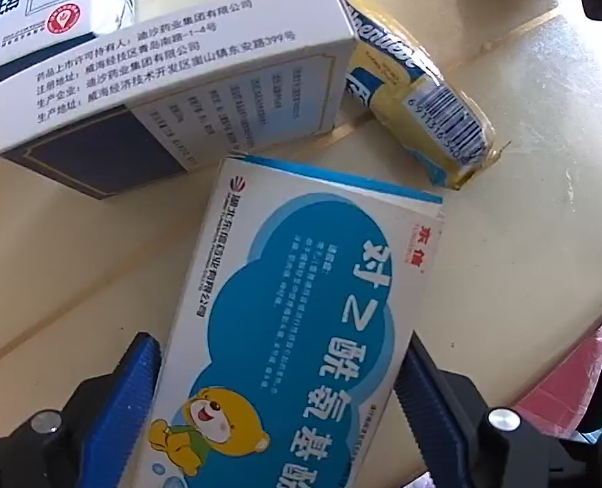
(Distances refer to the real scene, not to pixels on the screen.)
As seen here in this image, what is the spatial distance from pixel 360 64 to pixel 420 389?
96mm

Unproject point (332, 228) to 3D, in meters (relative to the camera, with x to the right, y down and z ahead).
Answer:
(0.008, -0.004, 0.103)

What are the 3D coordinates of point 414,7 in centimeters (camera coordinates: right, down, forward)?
(4.7, -9.5, 14.8)

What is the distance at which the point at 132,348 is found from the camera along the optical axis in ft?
0.339

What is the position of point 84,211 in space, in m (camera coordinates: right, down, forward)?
(-0.077, -0.012, 0.137)

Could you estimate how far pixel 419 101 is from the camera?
0.117 meters

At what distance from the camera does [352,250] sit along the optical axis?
10.2 cm

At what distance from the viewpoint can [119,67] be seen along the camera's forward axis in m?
0.078

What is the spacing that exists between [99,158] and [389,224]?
76mm

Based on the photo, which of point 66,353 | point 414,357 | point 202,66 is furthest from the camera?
point 66,353

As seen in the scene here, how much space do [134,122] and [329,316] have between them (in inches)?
2.56

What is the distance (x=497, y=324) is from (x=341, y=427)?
0.233ft

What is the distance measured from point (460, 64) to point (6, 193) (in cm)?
18.5

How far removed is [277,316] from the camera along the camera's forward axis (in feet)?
0.339

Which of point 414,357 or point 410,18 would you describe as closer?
point 414,357

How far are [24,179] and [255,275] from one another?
0.348 ft

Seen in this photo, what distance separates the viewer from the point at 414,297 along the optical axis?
0.336 feet

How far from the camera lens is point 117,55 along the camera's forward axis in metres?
0.078

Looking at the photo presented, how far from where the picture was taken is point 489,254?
0.139 metres

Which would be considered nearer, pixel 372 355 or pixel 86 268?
pixel 372 355

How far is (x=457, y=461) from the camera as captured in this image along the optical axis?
69 mm

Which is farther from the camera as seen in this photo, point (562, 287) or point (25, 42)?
point (562, 287)

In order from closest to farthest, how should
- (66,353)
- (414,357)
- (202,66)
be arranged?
(202,66)
(414,357)
(66,353)
